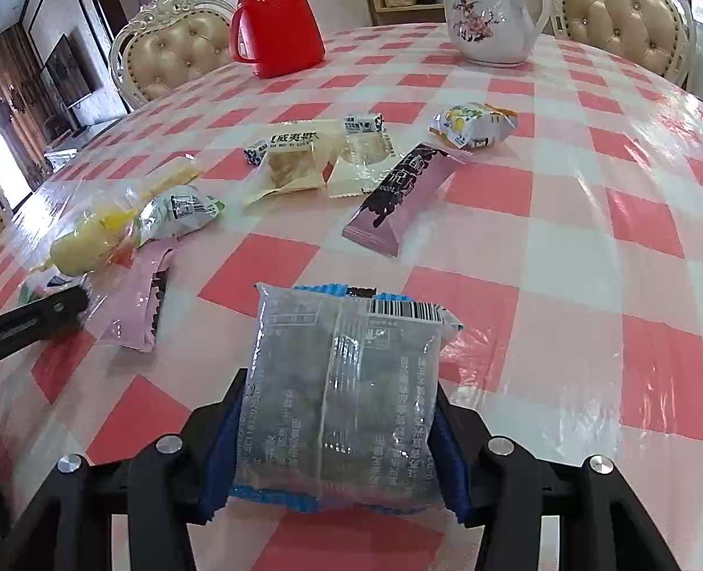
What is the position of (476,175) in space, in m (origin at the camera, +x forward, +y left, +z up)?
(0.227, -0.087, 0.076)

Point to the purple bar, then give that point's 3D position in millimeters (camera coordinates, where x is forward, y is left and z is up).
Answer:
[397, 193], at (189, -26, 50)

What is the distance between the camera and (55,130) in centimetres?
310.1

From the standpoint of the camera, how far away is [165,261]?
0.664 feet

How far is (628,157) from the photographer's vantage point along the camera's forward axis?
0.717 feet

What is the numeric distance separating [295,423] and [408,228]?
5.53 inches

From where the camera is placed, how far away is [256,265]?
204 mm

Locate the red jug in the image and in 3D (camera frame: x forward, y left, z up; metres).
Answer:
(277, 21), at (0.459, 0.117, 0.438)

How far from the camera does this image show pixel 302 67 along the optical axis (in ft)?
1.728

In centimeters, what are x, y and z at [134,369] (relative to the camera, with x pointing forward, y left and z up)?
(16.7, 12.0, -4.7)

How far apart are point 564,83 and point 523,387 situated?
1.385 ft

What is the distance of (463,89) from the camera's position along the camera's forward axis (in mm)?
348

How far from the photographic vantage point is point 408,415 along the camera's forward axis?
0.090m

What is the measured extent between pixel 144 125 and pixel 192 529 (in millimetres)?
694

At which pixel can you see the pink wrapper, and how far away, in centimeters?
(134, 304), 17.1 centimeters

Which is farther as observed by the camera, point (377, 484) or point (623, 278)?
point (623, 278)

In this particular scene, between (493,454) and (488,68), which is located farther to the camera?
(488,68)

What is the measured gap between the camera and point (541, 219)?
18.7 centimetres

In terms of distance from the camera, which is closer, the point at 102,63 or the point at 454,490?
the point at 454,490

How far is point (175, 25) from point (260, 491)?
1.477 meters
